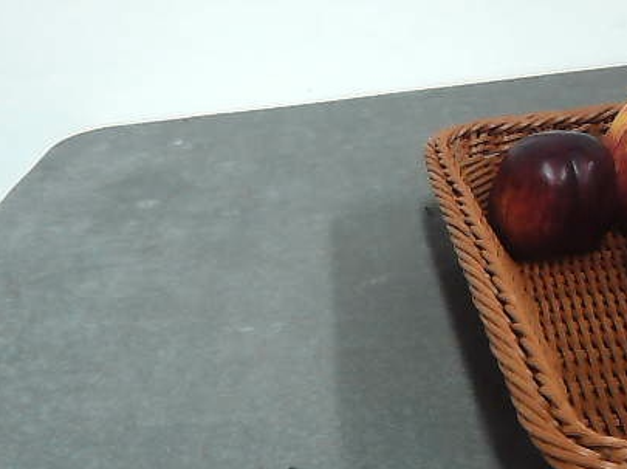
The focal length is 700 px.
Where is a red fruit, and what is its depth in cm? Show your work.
Pixel: (553, 197)
Edge pixels: (545, 132), (556, 253)
Span in pixels = sqrt((556 - 545)^2 + (253 - 132)^2) = 121 px
Physical span: about 6.2 cm
Depth = focal length * physical span / span in pixels = 700 * 6.2 / 121 = 35.9 cm
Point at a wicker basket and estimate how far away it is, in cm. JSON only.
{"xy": [584, 325], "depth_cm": 32.3}
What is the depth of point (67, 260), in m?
0.474
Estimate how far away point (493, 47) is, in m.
0.669
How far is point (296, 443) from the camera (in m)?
0.298
